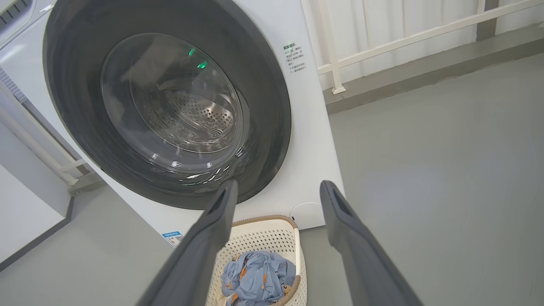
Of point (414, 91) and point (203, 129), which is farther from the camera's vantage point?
point (414, 91)

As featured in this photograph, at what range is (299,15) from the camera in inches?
12.36

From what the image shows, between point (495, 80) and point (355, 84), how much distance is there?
58.8 centimetres

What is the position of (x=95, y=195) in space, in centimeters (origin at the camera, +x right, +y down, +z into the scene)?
(-121.5, 30.7, 141.9)

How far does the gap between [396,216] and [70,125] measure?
77.8 centimetres

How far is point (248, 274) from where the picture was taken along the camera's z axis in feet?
1.520

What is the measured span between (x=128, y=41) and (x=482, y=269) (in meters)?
0.785

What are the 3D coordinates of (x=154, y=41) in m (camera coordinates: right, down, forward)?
(-0.204, -0.191, 0.363)

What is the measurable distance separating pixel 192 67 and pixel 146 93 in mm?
123

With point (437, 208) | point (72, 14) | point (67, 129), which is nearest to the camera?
point (72, 14)

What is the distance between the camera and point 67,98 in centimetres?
38.7

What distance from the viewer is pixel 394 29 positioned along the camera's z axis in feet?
3.306

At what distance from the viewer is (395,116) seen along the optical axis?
3.004 ft

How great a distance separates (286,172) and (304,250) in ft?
0.774

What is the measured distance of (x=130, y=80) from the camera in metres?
0.414

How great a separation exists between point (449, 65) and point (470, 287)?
1.002 metres

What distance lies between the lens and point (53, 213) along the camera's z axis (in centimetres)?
128.5

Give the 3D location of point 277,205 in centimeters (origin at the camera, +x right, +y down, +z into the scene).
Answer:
(1.5, 13.9, 54.6)

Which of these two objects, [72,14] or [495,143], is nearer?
[72,14]

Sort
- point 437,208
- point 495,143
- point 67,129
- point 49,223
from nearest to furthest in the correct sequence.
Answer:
point 67,129 < point 437,208 < point 495,143 < point 49,223

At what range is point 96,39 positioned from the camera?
34.1 cm

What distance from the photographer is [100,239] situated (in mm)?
962
